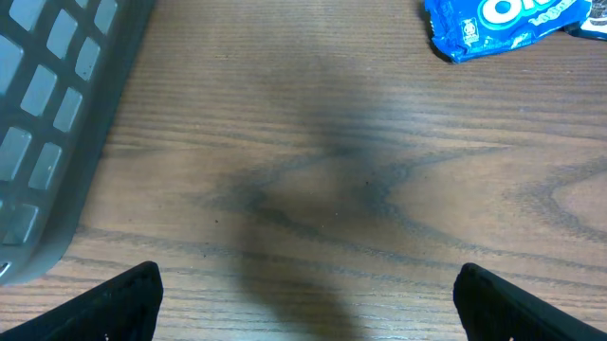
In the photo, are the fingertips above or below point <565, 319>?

Above.

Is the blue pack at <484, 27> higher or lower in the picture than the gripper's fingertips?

Higher.

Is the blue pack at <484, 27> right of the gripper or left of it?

Right.

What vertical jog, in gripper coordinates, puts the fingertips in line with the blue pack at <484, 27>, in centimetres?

Up by 6.8 cm.

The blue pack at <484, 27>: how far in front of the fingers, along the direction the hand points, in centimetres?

17.0 cm.

